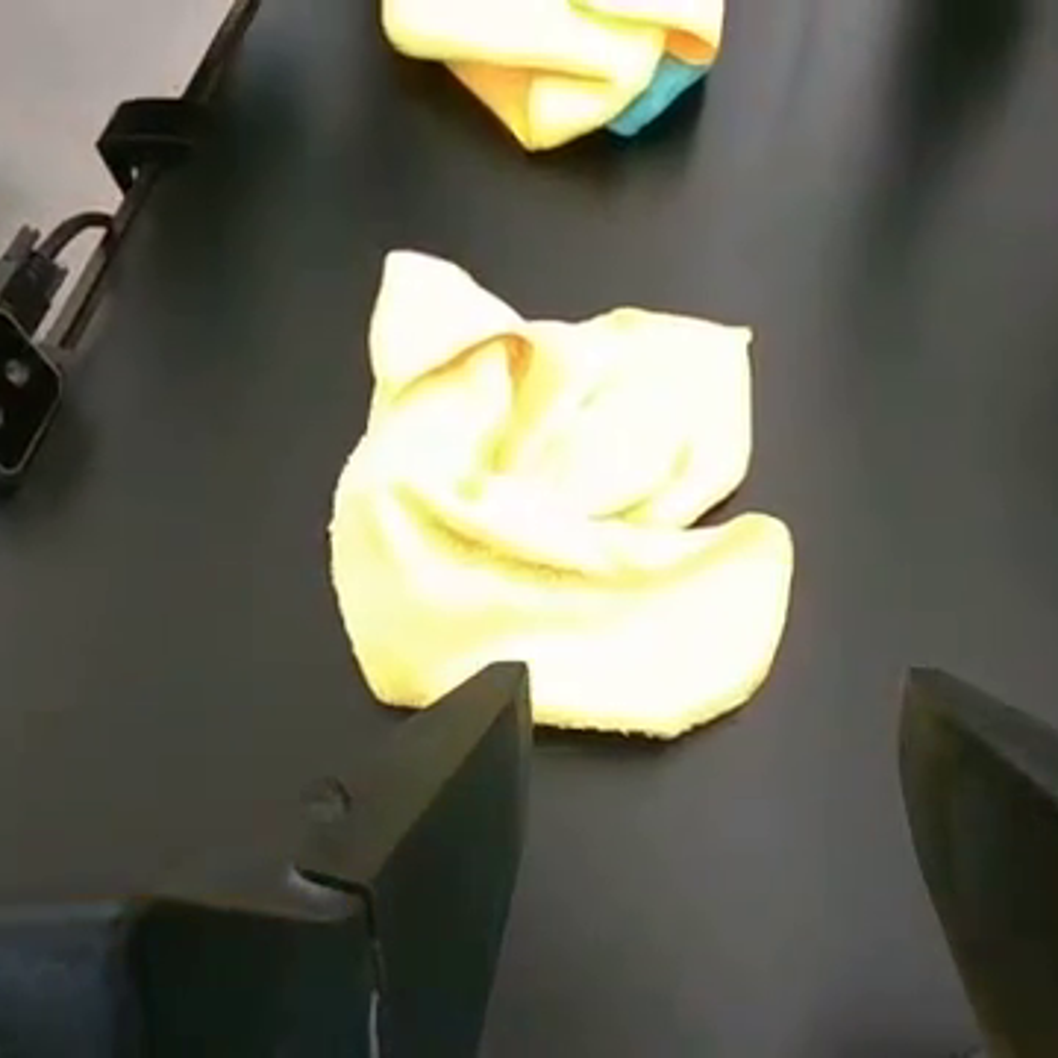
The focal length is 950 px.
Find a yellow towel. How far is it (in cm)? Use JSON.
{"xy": [553, 445], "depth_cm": 31.8}
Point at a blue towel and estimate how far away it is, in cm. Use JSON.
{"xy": [677, 74], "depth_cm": 41.0}
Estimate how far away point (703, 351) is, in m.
0.36
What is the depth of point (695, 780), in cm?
29.8
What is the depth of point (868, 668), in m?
0.32
